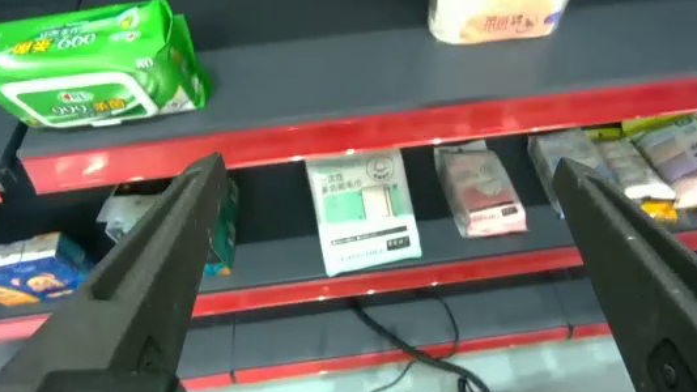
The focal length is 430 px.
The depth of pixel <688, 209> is 818 millimetres.
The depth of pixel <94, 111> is 440 millimetres.
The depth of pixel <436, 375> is 1123 millimetres.
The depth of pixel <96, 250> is 877 millimetres.
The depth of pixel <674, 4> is 515 millimetres.
